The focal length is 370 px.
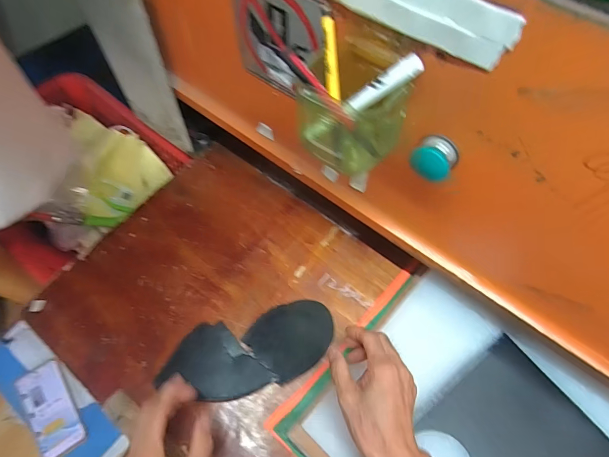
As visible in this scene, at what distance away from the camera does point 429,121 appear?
0.34m

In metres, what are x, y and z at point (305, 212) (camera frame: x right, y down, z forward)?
(0.001, -0.028, 0.644)

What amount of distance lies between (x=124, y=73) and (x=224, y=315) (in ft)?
1.52

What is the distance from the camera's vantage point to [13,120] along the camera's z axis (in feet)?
1.17

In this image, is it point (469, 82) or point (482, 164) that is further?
point (482, 164)

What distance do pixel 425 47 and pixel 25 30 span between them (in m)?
0.99

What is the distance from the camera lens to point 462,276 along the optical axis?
45.8cm

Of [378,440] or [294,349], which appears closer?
[378,440]

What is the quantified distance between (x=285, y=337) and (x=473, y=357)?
0.844 feet

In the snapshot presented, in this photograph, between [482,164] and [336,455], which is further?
[336,455]

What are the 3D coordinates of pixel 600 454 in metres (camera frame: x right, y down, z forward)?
(0.363, 0.277, 0.449)

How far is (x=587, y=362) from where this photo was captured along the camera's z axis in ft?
1.37

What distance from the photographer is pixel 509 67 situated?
0.855ft

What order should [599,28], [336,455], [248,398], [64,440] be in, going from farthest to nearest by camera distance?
[64,440] > [248,398] > [336,455] > [599,28]

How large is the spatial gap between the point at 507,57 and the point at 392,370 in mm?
292

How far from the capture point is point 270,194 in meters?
0.66

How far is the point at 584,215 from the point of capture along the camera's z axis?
30.7cm

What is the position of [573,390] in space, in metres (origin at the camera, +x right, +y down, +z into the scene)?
(0.345, 0.208, 0.470)

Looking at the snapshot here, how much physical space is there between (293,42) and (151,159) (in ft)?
1.72

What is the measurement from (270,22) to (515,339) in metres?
0.50

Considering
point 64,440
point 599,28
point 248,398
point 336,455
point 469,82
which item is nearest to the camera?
point 599,28

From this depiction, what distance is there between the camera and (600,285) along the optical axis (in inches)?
13.79

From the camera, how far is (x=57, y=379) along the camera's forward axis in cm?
68.4
